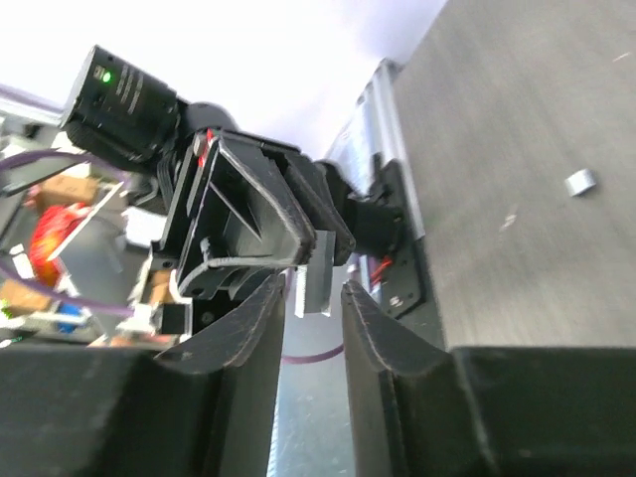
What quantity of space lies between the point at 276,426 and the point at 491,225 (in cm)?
56.0

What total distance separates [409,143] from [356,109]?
0.23 metres

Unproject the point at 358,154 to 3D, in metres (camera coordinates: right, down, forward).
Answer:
(0.061, -0.133, 0.618)

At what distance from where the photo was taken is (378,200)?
1.644ft

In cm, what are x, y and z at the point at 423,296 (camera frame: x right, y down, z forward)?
(10.2, 5.7, 38.2)

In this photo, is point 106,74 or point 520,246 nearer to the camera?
point 106,74

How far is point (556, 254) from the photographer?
26.1 centimetres

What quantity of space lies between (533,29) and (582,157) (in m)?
0.14

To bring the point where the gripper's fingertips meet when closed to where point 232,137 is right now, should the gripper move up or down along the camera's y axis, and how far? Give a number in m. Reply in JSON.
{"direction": "up", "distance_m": 0.068}

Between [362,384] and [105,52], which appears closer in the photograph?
[362,384]

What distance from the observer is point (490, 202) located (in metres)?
0.33

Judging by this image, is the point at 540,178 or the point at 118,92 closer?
the point at 118,92

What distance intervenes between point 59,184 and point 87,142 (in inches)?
158.29

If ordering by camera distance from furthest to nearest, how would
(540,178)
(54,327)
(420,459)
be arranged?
(54,327) > (540,178) > (420,459)

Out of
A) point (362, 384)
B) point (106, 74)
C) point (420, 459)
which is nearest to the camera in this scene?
point (420, 459)

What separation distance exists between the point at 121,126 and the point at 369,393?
228 mm

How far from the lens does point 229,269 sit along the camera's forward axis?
0.22m

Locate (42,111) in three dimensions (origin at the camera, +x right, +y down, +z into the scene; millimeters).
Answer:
(-458, -209, 636)

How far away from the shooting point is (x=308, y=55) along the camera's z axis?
1.964ft

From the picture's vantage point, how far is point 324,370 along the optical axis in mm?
561

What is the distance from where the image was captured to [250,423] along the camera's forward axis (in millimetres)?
73

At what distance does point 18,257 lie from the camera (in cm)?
341.3

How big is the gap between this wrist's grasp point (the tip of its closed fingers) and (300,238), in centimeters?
1.8

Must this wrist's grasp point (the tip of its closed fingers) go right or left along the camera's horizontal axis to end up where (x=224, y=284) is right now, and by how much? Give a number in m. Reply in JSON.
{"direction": "left", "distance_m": 0.056}

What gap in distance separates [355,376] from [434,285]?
308mm

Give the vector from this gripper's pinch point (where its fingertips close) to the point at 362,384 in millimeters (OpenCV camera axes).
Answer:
(11, 9, -77)

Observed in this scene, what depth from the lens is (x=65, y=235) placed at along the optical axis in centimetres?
335.7
